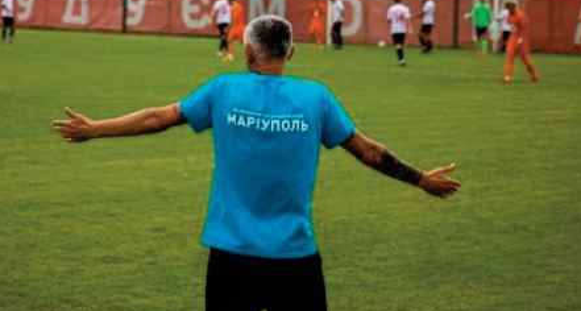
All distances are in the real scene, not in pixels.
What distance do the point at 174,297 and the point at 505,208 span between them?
4354 mm

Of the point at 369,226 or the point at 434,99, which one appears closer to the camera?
the point at 369,226

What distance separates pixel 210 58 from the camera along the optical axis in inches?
1395

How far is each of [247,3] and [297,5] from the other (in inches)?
107

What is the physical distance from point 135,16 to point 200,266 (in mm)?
48498

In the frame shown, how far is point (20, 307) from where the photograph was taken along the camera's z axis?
734cm

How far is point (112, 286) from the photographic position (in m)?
7.91

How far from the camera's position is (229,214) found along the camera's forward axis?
188 inches

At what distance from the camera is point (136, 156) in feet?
46.9

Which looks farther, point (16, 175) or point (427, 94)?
point (427, 94)

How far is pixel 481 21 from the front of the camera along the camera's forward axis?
4132 centimetres

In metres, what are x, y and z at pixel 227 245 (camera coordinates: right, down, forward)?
(-0.23, 0.33, 4.73)

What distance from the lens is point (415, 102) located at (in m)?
22.0

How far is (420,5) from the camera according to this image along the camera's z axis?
154ft

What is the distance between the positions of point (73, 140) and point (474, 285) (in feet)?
12.4

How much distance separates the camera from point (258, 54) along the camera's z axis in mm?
4814

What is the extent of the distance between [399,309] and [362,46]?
129 ft

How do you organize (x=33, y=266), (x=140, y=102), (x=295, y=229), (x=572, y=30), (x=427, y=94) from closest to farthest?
1. (x=295, y=229)
2. (x=33, y=266)
3. (x=140, y=102)
4. (x=427, y=94)
5. (x=572, y=30)

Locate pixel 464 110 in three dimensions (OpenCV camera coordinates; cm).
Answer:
(276, -72, 2081)

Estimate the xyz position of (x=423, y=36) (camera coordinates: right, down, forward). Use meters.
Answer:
(4.31, -3.87, 42.31)

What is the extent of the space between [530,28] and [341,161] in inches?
1243

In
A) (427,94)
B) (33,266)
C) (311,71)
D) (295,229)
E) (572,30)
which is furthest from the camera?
(572,30)
